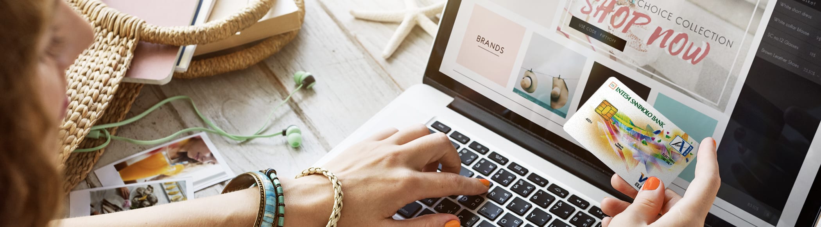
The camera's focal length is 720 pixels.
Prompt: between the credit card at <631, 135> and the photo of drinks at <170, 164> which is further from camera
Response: The photo of drinks

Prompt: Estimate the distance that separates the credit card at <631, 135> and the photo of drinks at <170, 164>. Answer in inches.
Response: 13.7 in

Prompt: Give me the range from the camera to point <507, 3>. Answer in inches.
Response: 21.0 in

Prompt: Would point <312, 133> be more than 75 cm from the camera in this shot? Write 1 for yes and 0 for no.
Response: 0

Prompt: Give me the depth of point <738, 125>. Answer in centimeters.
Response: 48.2 cm

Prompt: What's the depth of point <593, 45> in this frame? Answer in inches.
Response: 20.1 in

